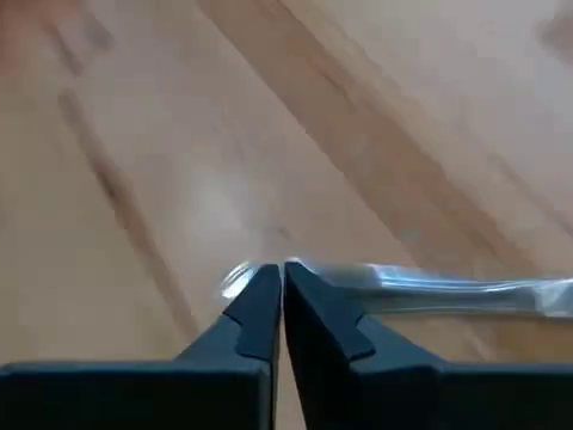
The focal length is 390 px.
<question>Which would the camera see as farther away: the surface at (431, 139) or the surface at (42, 19)? Reply in plain English.</question>
<answer>That would be the surface at (42, 19).</answer>
<question>Give me the range from the camera to the surface at (6, 333). Reply in plain English.</question>
<answer>The depth is 16.0 cm.</answer>
<question>Distance from camera to the surface at (436, 295): does it exceed 30 cm?</question>
<answer>No.</answer>
